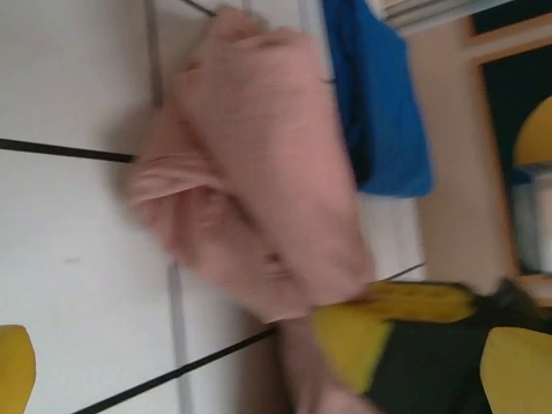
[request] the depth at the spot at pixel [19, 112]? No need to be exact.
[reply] 16 centimetres.
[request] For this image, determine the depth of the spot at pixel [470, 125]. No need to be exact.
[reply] 68 centimetres.
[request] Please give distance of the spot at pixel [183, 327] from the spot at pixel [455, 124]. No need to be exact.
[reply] 59 centimetres.
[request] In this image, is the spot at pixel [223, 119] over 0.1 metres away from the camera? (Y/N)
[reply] Y.
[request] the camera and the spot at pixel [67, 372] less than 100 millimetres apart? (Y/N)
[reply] N.
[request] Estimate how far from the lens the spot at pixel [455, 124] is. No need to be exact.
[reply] 68 centimetres.
